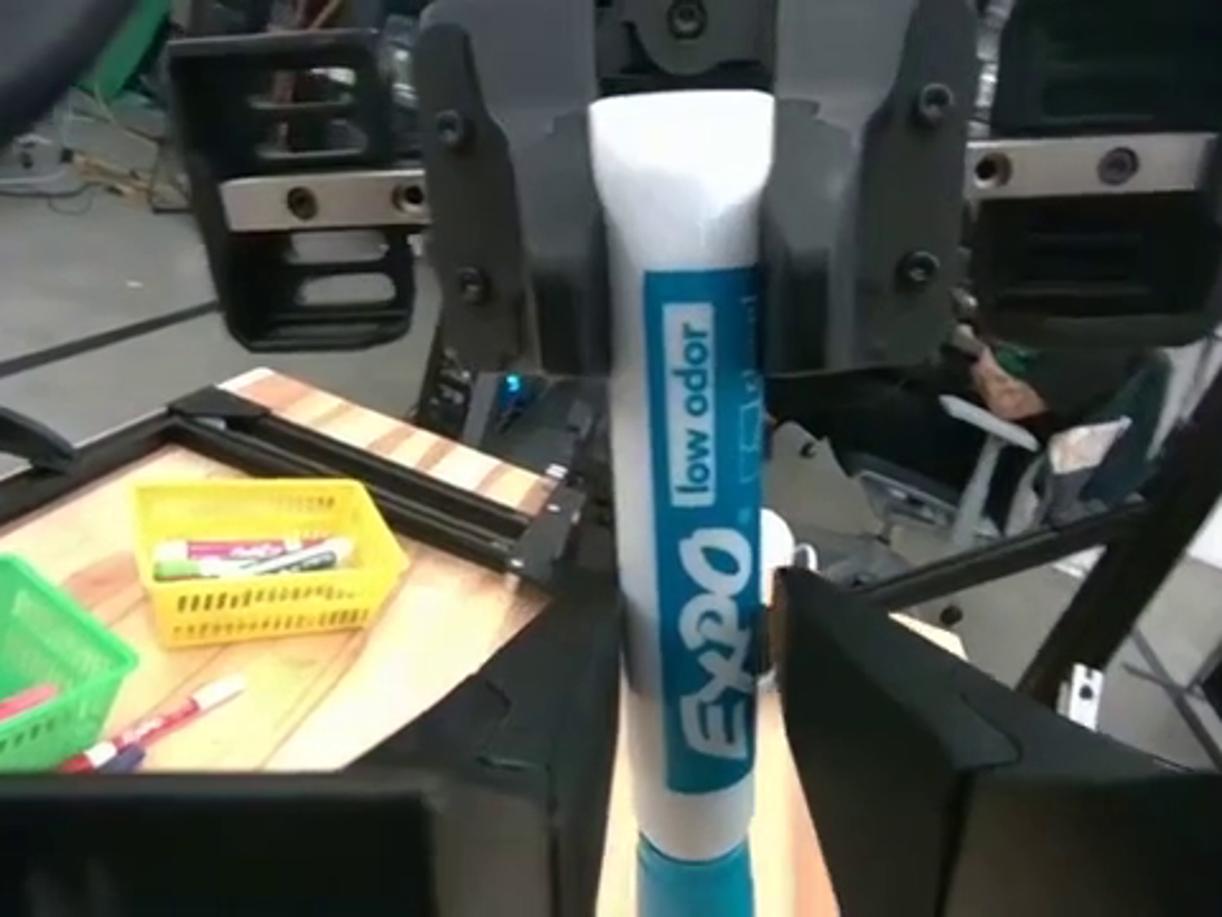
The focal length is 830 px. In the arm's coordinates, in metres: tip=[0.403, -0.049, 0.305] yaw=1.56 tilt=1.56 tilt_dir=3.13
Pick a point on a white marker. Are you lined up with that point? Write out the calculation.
White marker: pixel (686, 510)
Where the gripper would land, going straight down: (705, 609)
Error right in the picture ≈ -0.009 m
Error up in the picture ≈ -0.010 m, ignoring height (the point only appears above the landing spot because of the viewpoint)
Picture right, in the arm's axes = (cos(yaw), sin(yaw)) = (cos(1.56), sin(1.56)) = (0.011, 1.000)
Picture up, in the arm's axes = (-sin(yaw), cos(yaw)) = (-1.000, 0.011)
Move = error right * picture right + error up * picture up = -0.009 * (0.011, 1.000) + (-0.010) * (-1.000, 0.011) = (0.010, -0.009) m
Goal = tip + move = (0.403, -0.049) + (0.010, -0.009) = (0.413, -0.058) m
Distance to move = sqrt(0.010^2 + (-0.009)^2) = 0.013 m
Lined up (within 0.02 m)? 0.013 < 0.02, so yes
